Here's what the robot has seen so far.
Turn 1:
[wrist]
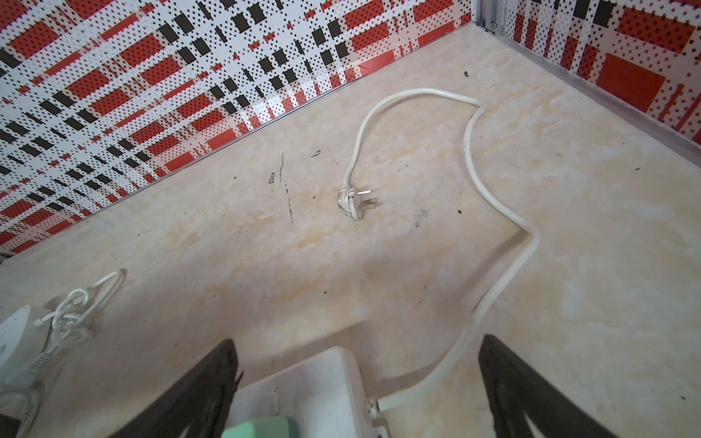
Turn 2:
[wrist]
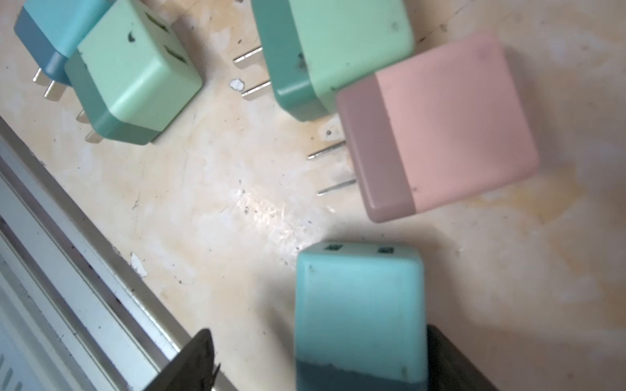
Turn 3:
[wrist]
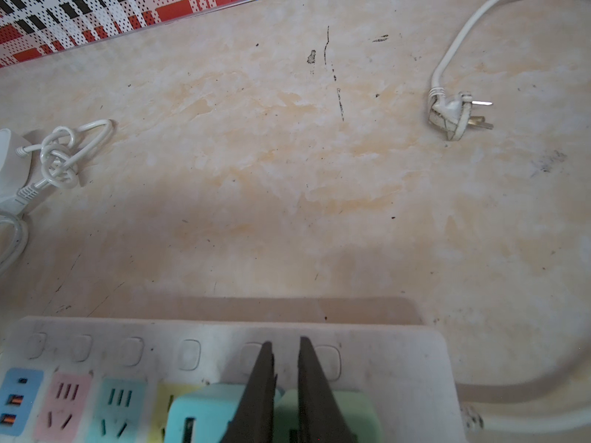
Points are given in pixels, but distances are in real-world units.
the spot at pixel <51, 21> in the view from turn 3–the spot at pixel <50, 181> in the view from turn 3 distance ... 41 centimeters
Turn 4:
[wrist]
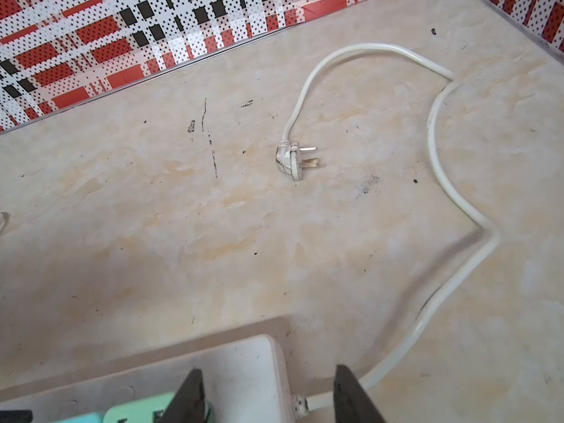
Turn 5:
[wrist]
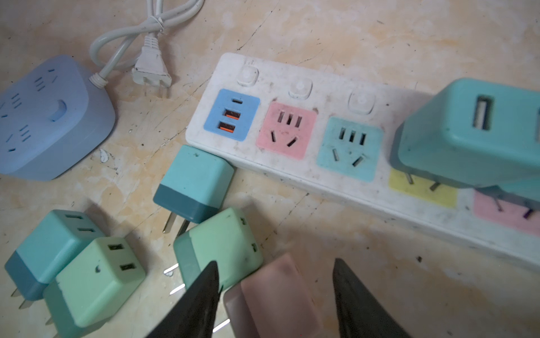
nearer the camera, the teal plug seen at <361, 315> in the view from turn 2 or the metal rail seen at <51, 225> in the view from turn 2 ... The teal plug
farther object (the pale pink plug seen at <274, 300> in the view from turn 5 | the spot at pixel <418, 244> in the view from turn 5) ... The spot at pixel <418, 244> in the view from turn 5
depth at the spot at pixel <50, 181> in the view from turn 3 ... 27 centimeters
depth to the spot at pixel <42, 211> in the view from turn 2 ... 17 centimeters
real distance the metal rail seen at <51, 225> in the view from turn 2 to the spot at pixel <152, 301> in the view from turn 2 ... 9 centimeters
